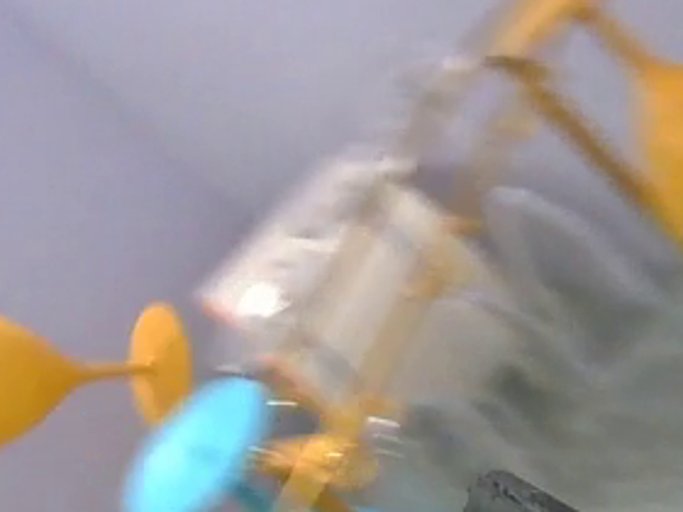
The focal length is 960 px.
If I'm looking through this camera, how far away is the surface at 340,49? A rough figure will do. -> about 0.81 metres
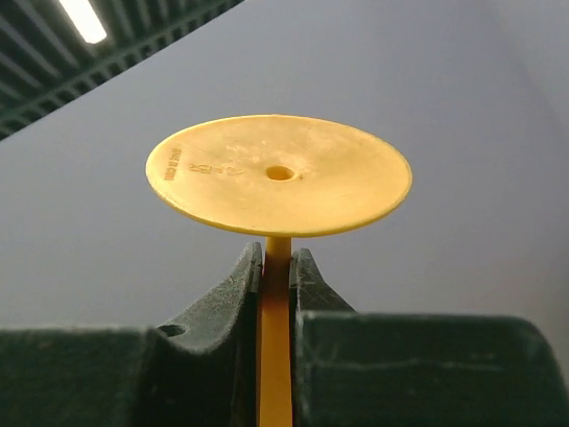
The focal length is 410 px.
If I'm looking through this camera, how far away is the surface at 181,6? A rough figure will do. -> about 2.58 metres
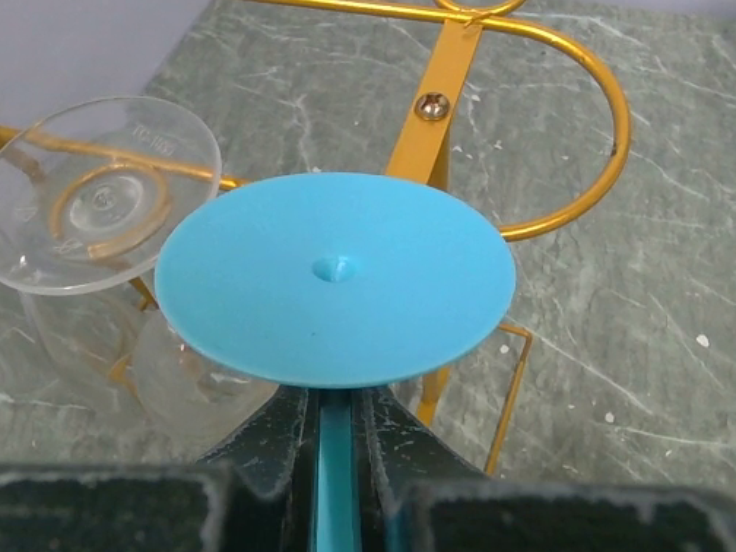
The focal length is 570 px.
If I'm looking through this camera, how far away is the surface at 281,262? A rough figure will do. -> about 0.12 metres
